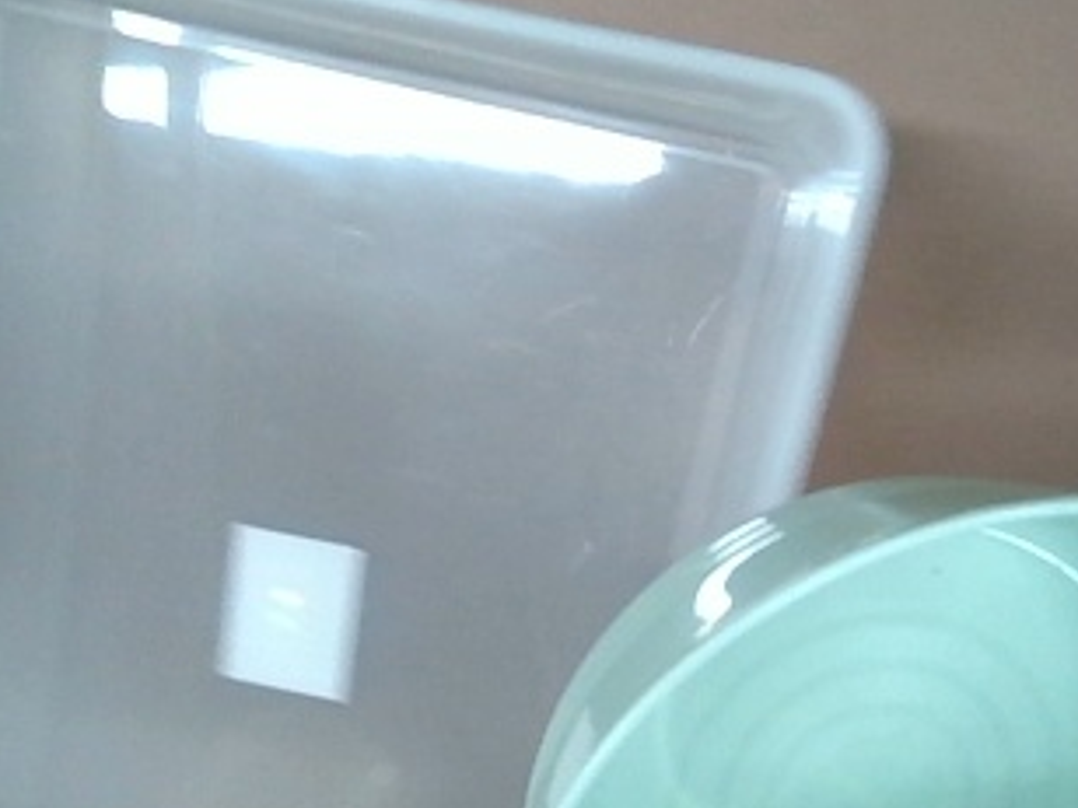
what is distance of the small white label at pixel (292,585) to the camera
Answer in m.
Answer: 0.377 metres
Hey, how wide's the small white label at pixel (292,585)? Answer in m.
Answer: 0.037 metres
